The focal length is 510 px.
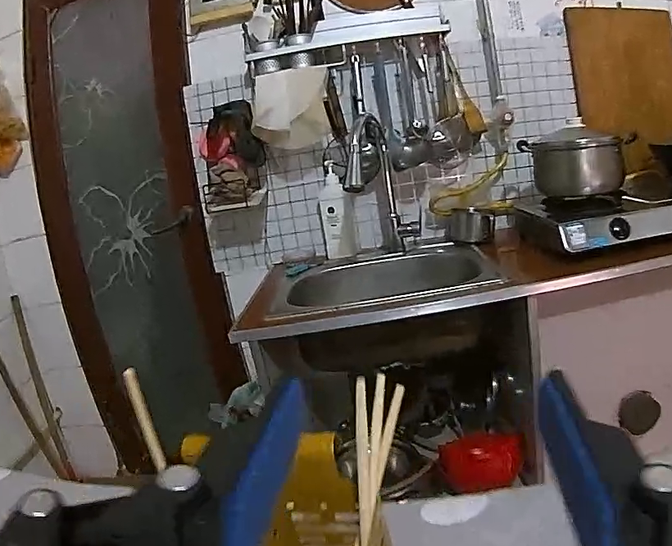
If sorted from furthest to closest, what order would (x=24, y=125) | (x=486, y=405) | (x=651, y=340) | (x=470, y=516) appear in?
(x=24, y=125), (x=486, y=405), (x=651, y=340), (x=470, y=516)

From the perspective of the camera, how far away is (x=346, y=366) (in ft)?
3.654

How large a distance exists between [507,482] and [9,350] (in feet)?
5.541

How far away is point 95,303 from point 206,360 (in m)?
0.454

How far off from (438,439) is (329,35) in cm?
117.3

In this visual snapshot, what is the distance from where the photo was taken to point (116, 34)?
1.428 m

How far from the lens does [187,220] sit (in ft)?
5.089

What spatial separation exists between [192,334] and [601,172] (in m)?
1.336

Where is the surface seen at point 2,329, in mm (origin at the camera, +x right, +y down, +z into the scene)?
(-1226, 217, 1537)

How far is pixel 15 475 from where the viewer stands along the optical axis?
0.537 meters

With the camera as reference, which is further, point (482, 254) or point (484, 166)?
point (484, 166)

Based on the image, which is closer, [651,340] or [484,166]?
[651,340]

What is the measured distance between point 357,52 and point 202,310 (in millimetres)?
935

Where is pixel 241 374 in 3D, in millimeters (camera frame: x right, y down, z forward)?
(-324, 339, 1666)

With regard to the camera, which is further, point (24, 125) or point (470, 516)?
point (24, 125)

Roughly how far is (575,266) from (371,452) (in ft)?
2.895

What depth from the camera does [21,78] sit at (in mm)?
1449

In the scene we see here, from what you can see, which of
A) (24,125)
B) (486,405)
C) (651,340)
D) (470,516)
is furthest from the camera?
(24,125)

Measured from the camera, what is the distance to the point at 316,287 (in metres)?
1.242

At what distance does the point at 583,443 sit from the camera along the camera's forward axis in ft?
0.277

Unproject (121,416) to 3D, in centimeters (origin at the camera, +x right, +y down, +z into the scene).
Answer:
(-83.3, 54.6, 175.9)

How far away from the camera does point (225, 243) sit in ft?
5.123

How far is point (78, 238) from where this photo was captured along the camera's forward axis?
160.3cm
